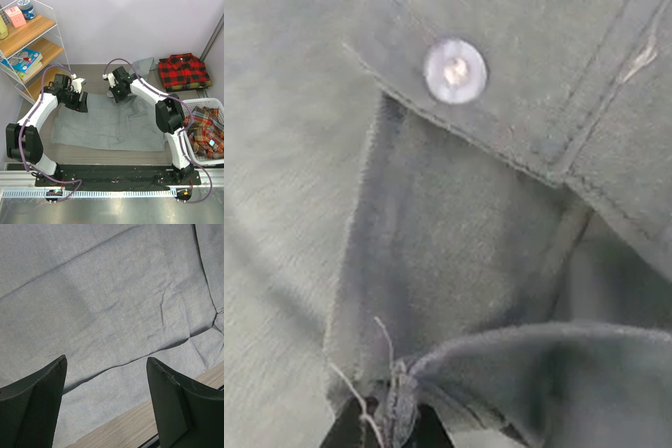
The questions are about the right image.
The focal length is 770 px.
How wide do my fingers need to spread to hold the button at column 454, row 61?

0.5 inches

Quick one: depth of the button at column 454, row 61?

5.9 inches

